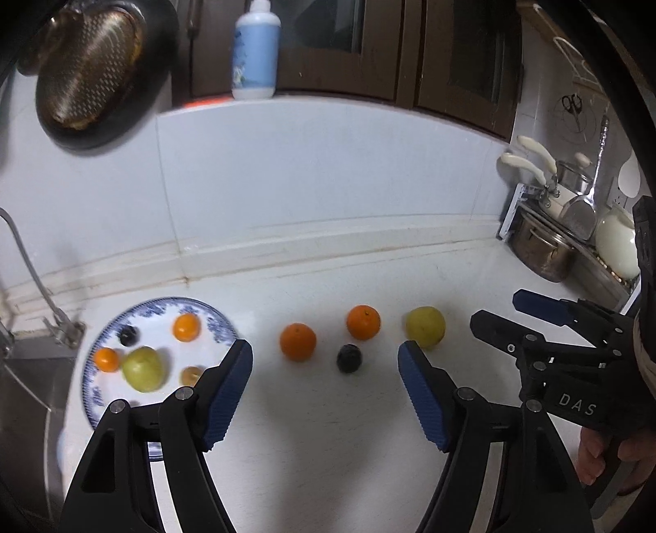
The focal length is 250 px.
- Tell me whether point x=454, y=112 is closer to the camera than point x=387, y=455. True or false?
- false
- Need the farther of point x=153, y=360 and point x=385, y=196 from the camera.
- point x=385, y=196
- Depth-wise, point x=438, y=221 or point x=214, y=470: which comes first?
- point x=214, y=470
- Where along the depth axis is point x=425, y=177, counting from the camera? In inches, please.
- 15.7 inches
